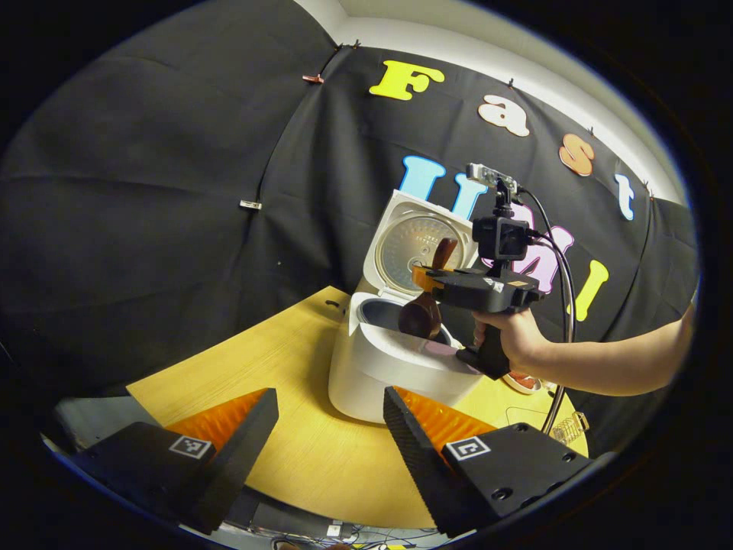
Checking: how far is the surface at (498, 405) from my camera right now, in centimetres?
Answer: 50.9 cm
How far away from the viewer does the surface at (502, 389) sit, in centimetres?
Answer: 59.8 cm
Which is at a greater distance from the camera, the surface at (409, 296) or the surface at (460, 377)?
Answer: The surface at (409, 296)
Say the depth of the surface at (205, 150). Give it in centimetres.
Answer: 54.2 cm
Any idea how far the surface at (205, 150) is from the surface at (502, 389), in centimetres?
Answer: 125.6 cm
